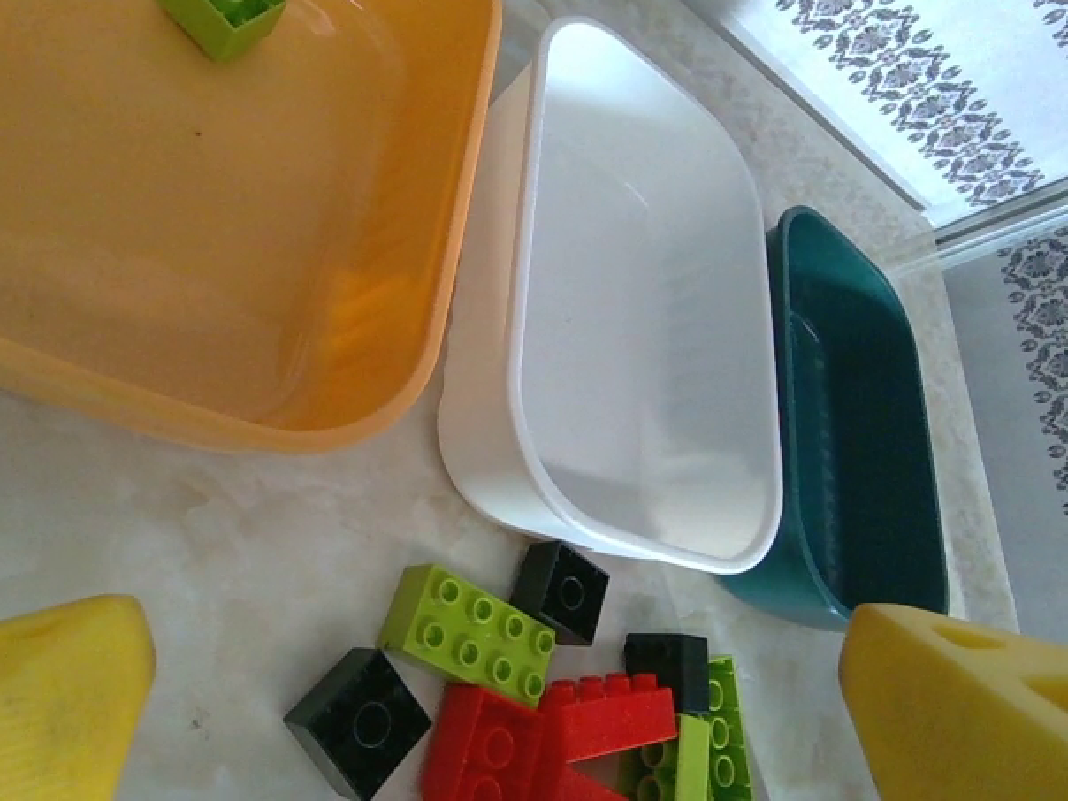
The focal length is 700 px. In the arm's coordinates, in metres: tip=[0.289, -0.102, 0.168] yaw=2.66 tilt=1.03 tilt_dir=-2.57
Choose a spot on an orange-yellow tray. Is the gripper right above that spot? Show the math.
Orange-yellow tray: at (202, 218)
Where the gripper would land: (161, 648)
Gap right in the image ≈ -0.013 m, ignoring height (the point only appears right of the landing spot because of the viewpoint)
Gap up in the image ≈ 0.143 m
Image right, in the arm's axes = (cos(yaw), sin(yaw)) = (cos(2.66), sin(2.66)) = (-0.886, 0.463)
Image up, in the arm's axes = (-sin(yaw), cos(yaw)) = (-0.463, -0.886)
Move = gap right × image right + gap up × image up = -0.013 × (-0.886, 0.463) + 0.143 × (-0.463, -0.886) = (-0.055, -0.133) m
New position = tip + move = (0.289, -0.102) + (-0.055, -0.133) = (0.234, -0.235) m
Distance to move = √((-0.055)² + (-0.133)²) = 0.144 m
Lined up (within 0.02 m)? 0.144 ≥ 0.02, so no
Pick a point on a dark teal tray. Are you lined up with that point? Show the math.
Dark teal tray: at (856, 448)
Where the gripper would land: (161, 648)
Gap right in the image ≈ 0.412 m
Gap up in the image ≈ 0.134 m
Image right, in the arm's axes = (cos(yaw), sin(yaw)) = (cos(2.66), sin(2.66)) = (-0.886, 0.463)
Image up, in the arm's axes = (-sin(yaw), cos(yaw)) = (-0.463, -0.886)
Move = gap right × image right + gap up × image up = 0.412 × (-0.886, 0.463) + 0.134 × (-0.463, -0.886) = (-0.427, 0.072) m
New position = tip + move = (0.289, -0.102) + (-0.427, 0.072) = (-0.138, -0.030) m
Distance to move = √((-0.427)² + 0.072²) = 0.433 m
Lined up (within 0.02 m)? 0.433 ≥ 0.02, so no
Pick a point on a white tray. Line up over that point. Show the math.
White tray: at (644, 271)
Where the gripper would land: (161, 648)
Gap right in the image ≈ 0.224 m
Gap up in the image ≈ 0.208 m
Image right, in the arm's axes = (cos(yaw), sin(yaw)) = (cos(2.66), sin(2.66)) = (-0.886, 0.463)
Image up, in the arm's axes = (-sin(yaw), cos(yaw)) = (-0.463, -0.886)
Move = gap right × image right + gap up × image up = 0.224 × (-0.886, 0.463) + 0.208 × (-0.463, -0.886) = (-0.295, -0.081) m
New position = tip + move = (0.289, -0.102) + (-0.295, -0.081) = (-0.006, -0.183) m
Distance to move = √((-0.295)² + (-0.081)²) = 0.306 m
Lined up to begin with (within 0.02 m)? 0.306 ≥ 0.02, so no
